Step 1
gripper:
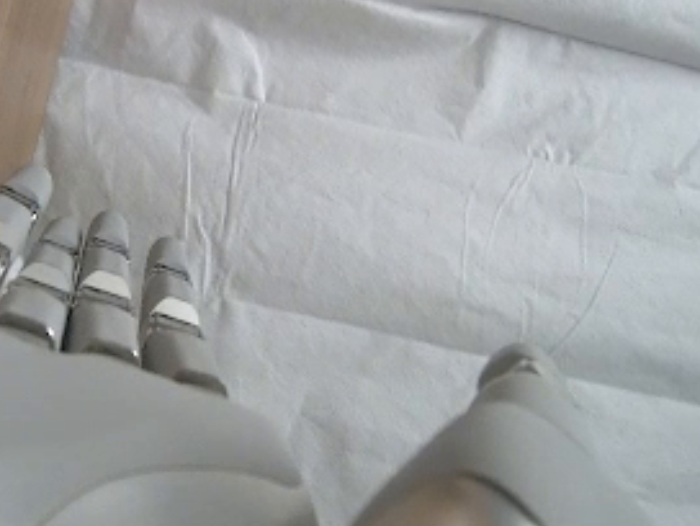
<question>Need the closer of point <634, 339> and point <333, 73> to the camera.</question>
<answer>point <333, 73></answer>
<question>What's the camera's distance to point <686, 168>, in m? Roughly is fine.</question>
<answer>0.68 metres</answer>
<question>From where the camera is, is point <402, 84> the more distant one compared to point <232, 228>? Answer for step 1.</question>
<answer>yes</answer>
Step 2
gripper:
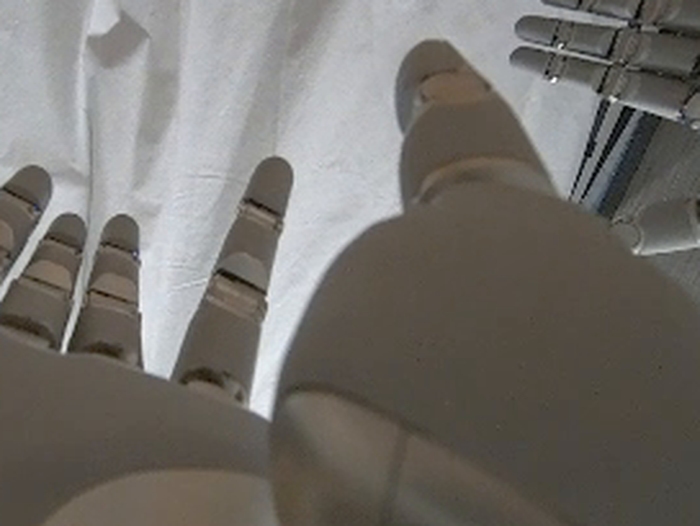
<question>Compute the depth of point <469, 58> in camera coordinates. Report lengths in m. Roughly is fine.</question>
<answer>0.84 metres</answer>
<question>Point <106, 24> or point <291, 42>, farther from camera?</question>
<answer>point <291, 42></answer>
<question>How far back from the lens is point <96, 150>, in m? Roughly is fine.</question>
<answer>0.61 metres</answer>
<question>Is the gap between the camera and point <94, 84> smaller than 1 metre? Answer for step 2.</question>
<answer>yes</answer>
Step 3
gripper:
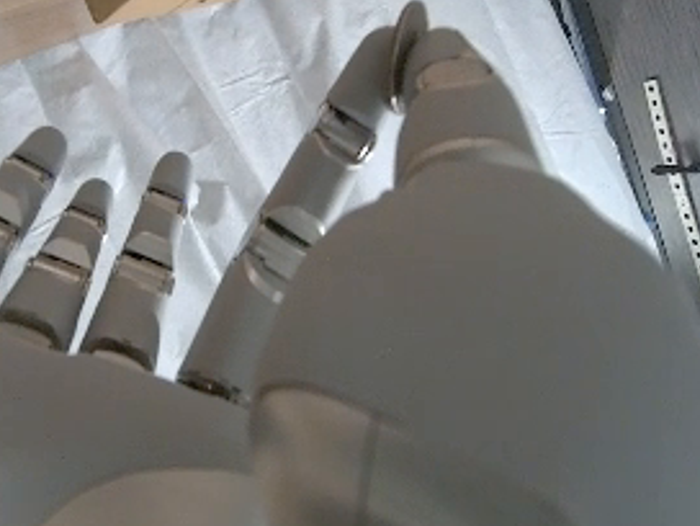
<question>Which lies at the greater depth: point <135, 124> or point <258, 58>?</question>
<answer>point <258, 58></answer>
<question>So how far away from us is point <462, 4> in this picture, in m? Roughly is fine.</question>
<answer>1.02 metres</answer>
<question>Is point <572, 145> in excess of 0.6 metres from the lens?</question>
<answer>yes</answer>
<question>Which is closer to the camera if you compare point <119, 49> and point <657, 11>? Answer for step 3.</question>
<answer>point <119, 49></answer>
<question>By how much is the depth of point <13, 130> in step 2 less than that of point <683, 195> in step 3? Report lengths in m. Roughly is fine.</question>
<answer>1.70 metres</answer>
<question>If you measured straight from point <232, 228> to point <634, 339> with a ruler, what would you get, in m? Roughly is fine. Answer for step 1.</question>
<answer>0.41 metres</answer>
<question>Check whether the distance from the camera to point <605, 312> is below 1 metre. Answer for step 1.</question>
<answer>yes</answer>
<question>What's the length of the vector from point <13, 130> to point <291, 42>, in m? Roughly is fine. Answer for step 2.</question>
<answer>0.35 metres</answer>
